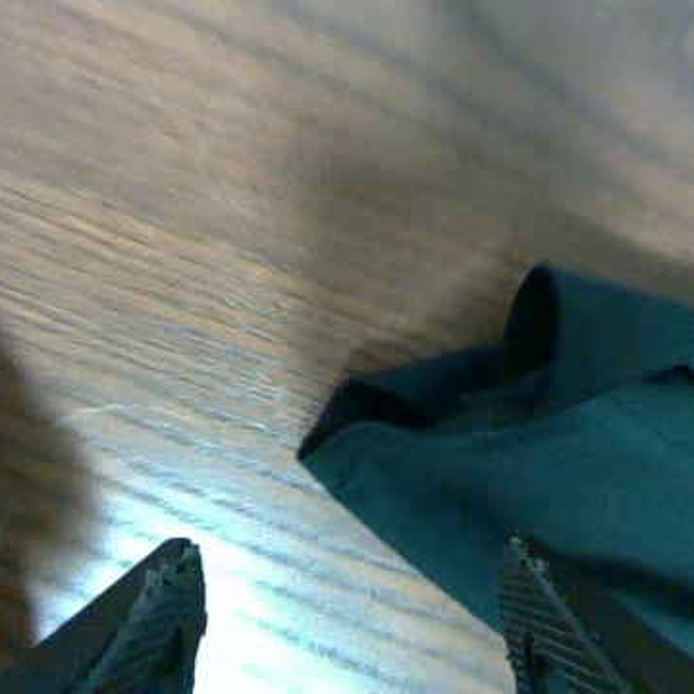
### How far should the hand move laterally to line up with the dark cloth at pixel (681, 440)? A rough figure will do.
Right by 10 centimetres.

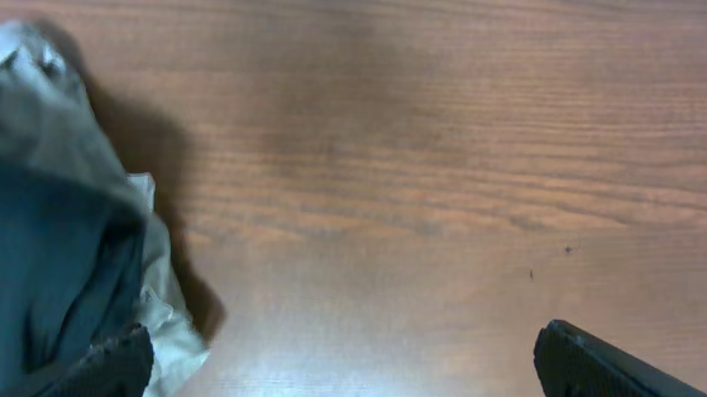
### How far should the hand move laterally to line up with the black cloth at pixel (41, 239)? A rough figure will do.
Left by 13 centimetres.

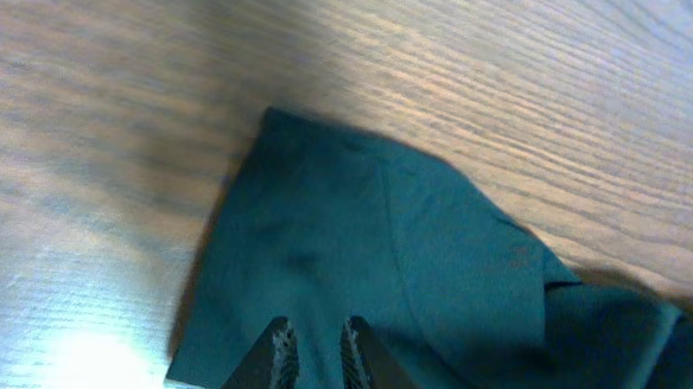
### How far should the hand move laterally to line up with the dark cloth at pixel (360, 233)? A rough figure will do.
Right by 2 centimetres.

